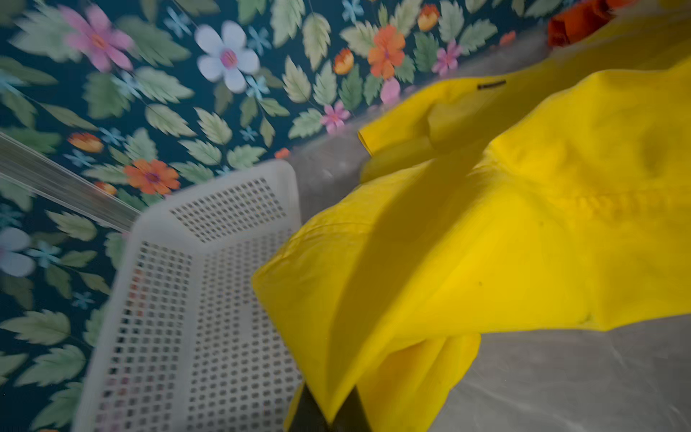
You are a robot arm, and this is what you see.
Operator: From where the camera stands, is the surface at (x=274, y=230) or the surface at (x=412, y=86) closer? Return JSON.
Robot: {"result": "surface at (x=274, y=230)"}
Operator: From where the camera stands, is the surface at (x=67, y=252) or the surface at (x=49, y=108) closer? Return JSON.
Robot: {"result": "surface at (x=49, y=108)"}
Operator: From where the camera stands, is the surface at (x=302, y=59) or the surface at (x=270, y=397) closer? Return JSON.
Robot: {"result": "surface at (x=270, y=397)"}
Operator: Tell me if the surface at (x=280, y=201) is beyond 10 inches from the camera. Return JSON.
Robot: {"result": true}
